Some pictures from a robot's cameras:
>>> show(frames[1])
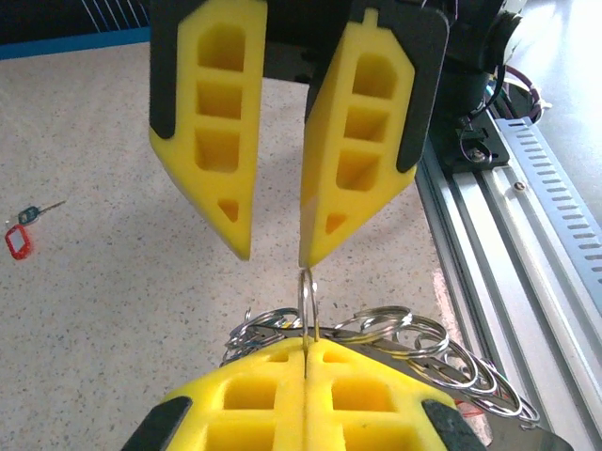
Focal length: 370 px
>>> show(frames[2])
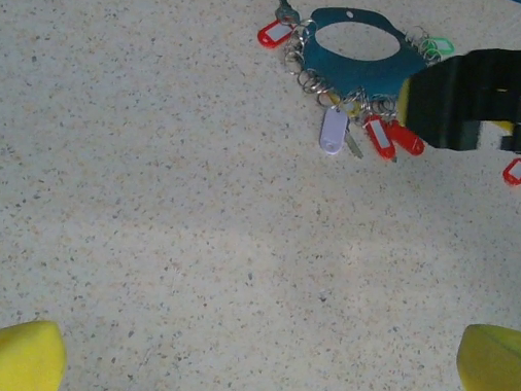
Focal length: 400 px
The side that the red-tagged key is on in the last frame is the right.
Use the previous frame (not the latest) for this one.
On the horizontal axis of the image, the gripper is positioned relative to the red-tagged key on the right.
